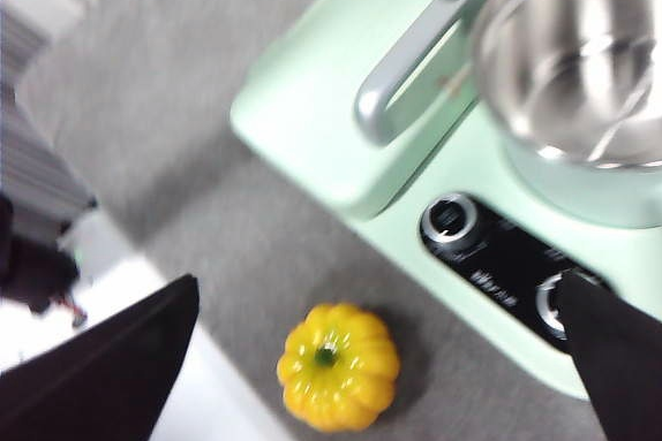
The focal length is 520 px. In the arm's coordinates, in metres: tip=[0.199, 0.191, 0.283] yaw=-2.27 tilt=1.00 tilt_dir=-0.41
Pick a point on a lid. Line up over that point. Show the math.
Lid: at (293, 108)
Going straight down, the gripper lands at: (539, 422)
Gap right in the image ≈ -0.136 m
Gap up in the image ≈ 0.207 m
Image right, in the arm's axes = (cos(yaw), sin(yaw)) = (cos(-2.27), sin(-2.27)) = (-0.644, -0.765)
Image up, in the arm's axes = (-sin(yaw), cos(yaw)) = (0.765, -0.644)
Move = gap right × image right + gap up × image up = -0.136 × (-0.644, -0.765) + 0.207 × (0.765, -0.644) = (0.246, -0.029) m
Goal = tip + move = (0.199, 0.191) + (0.246, -0.029) = (0.445, 0.162) m
Distance to move = √(0.246² + (-0.029)²) = 0.248 m
Lined up before the move (within 0.02 m)? 0.248 ≥ 0.02, so no
